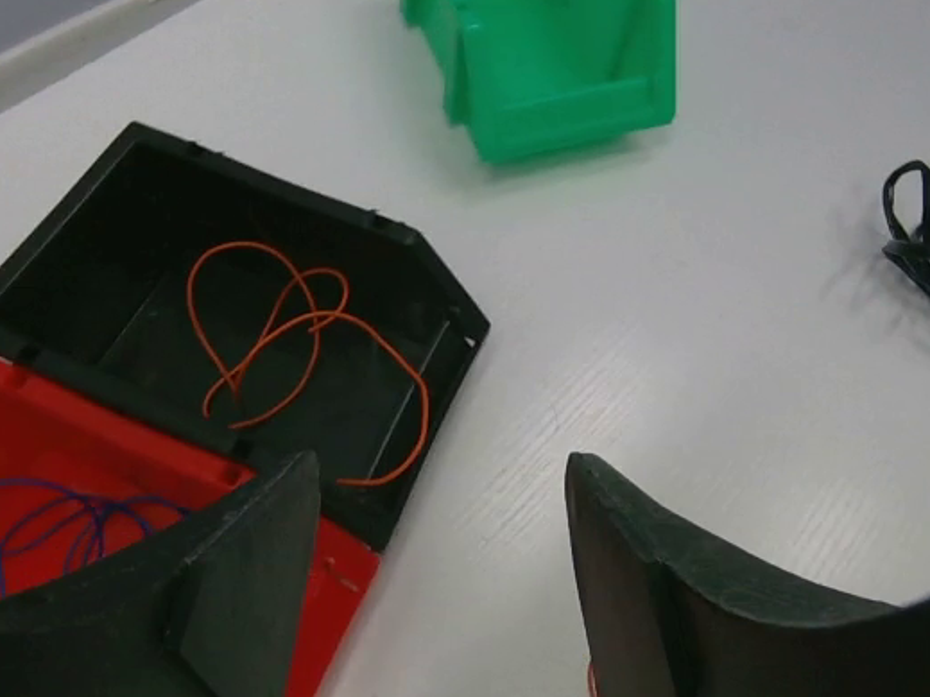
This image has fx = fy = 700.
Q1. The green bin located at x=549, y=38 — depth? No need to be exact.
A1. approx. 0.46 meters

Q2. How far forward along the tool axis does the adjoining black plastic bin located at x=83, y=307 sit relative to the gripper's fingertips? No need to be exact.
A2. approx. 0.14 meters

Q3. What side-to-side motion aligns the claw with the adjoining black plastic bin located at x=83, y=307? No need to be exact.
A3. left 0.17 meters

Q4. What lateral offset do the fingertips have to make up to be aligned with the green bin located at x=549, y=38? No need to be exact.
A4. right 0.06 meters

